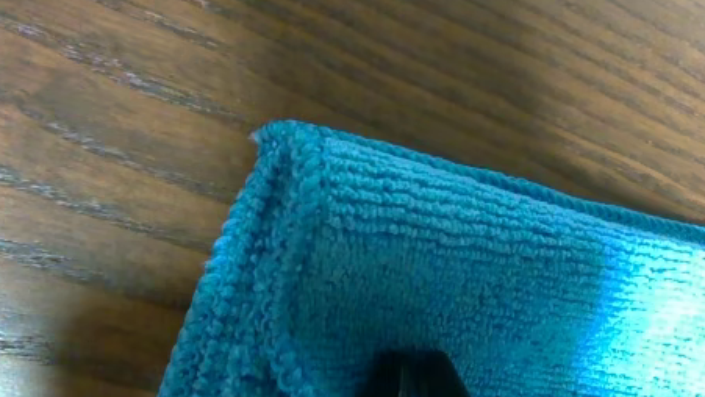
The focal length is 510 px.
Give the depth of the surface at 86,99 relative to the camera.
The depth is 8.6 cm.
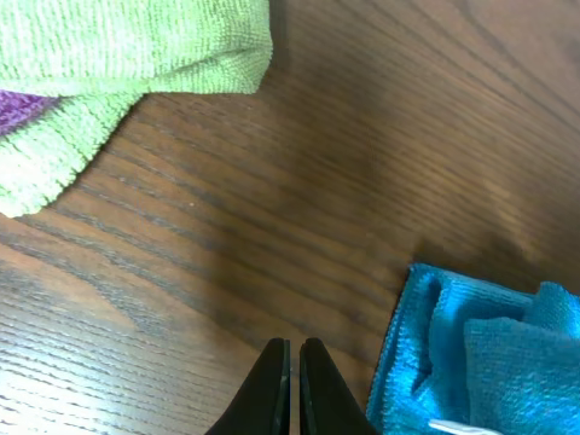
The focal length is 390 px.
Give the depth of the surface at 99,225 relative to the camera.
The depth is 16.8 cm.
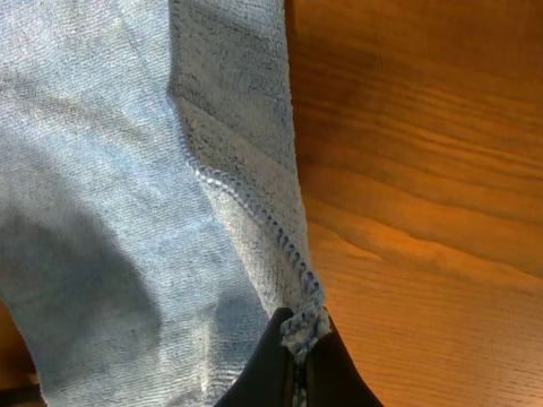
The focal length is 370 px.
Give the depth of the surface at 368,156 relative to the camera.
The depth is 22.3 cm.
